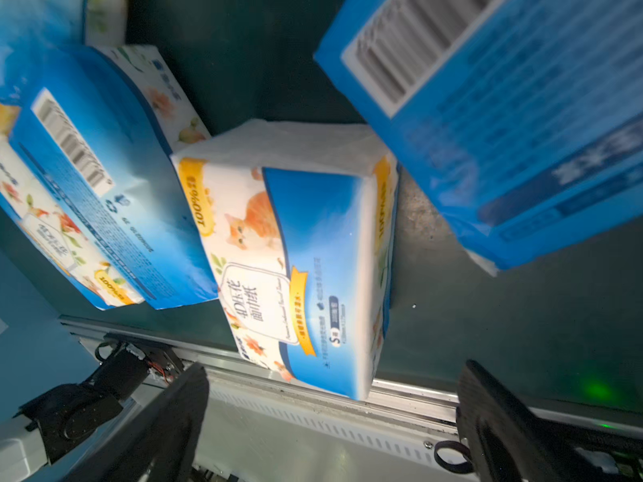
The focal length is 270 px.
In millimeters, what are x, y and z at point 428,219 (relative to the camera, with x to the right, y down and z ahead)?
(62, -12, 157)

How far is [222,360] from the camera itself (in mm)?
371

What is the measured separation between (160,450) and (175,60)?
0.190m

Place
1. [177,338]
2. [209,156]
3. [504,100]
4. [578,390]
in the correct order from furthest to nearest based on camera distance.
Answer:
[177,338], [578,390], [209,156], [504,100]

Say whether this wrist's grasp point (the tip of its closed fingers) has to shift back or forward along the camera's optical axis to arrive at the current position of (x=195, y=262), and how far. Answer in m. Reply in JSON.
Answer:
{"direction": "forward", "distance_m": 0.058}

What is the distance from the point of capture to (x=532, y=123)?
6.3 cm

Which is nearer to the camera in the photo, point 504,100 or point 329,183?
point 504,100

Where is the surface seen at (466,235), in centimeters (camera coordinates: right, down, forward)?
(4.7, -0.2, 8.7)

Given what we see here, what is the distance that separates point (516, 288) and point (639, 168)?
0.377 ft

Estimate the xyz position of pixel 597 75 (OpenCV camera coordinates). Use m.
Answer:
(0.058, -0.032, 0.055)

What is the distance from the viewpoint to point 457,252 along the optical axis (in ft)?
0.525

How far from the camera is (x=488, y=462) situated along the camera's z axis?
8.2 cm

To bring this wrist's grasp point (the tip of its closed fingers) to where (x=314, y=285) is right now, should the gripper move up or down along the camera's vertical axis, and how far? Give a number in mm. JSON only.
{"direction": "up", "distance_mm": 30}

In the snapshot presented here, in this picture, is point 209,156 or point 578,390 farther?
point 578,390

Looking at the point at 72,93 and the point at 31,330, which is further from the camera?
the point at 31,330

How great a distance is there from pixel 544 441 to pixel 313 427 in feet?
1.187

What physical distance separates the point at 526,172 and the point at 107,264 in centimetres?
23.7

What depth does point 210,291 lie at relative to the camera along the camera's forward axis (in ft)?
0.535

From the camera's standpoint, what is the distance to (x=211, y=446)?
0.641 meters

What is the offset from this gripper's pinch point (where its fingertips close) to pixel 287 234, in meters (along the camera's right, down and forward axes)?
(-0.015, -0.051, 0.014)

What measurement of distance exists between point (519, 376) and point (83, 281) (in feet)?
1.099

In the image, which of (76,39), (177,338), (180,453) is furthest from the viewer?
(177,338)

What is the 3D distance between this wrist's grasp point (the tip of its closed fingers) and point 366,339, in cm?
3.8

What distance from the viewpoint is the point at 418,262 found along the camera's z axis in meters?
0.174

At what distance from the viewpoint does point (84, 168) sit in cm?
14.0

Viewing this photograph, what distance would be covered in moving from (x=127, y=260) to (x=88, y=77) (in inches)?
3.74

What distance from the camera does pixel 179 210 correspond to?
14.8 centimetres
